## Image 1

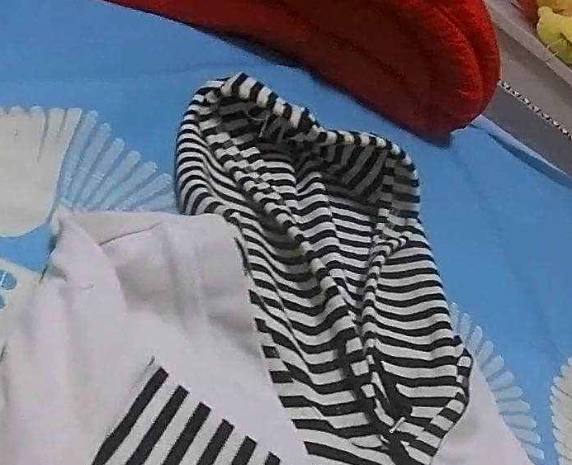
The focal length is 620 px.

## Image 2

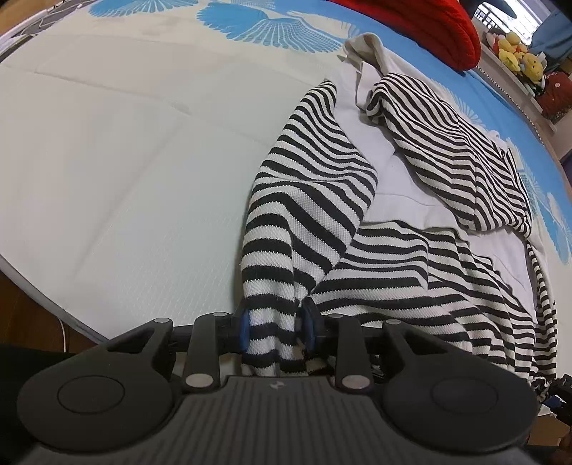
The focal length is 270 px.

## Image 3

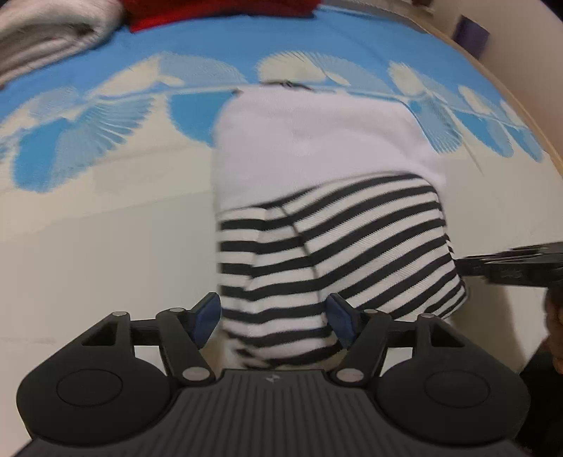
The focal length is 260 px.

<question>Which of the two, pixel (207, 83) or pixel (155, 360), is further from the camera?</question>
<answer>pixel (207, 83)</answer>
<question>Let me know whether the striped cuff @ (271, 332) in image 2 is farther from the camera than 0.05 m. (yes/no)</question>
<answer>Yes</answer>
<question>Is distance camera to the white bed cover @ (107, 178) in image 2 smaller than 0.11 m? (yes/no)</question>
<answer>No</answer>
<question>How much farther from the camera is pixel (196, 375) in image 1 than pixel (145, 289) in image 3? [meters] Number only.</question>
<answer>0.129</answer>
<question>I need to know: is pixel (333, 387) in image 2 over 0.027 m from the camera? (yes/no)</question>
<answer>Yes</answer>
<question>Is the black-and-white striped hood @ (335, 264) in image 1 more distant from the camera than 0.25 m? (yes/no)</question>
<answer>Yes</answer>
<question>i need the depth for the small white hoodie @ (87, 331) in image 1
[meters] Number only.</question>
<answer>0.295</answer>
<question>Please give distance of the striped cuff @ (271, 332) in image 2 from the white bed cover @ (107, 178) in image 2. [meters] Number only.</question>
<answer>0.173</answer>
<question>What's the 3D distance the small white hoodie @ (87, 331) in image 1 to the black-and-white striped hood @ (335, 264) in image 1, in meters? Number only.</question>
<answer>0.216</answer>
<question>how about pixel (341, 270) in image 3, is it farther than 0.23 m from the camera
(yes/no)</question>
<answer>No</answer>
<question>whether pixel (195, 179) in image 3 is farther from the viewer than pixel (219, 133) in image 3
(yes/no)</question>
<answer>Yes</answer>
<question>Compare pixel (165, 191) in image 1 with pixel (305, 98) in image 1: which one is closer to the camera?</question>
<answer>pixel (165, 191) in image 1</answer>
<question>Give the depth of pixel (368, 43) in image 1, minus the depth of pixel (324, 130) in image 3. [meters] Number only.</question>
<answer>0.497</answer>
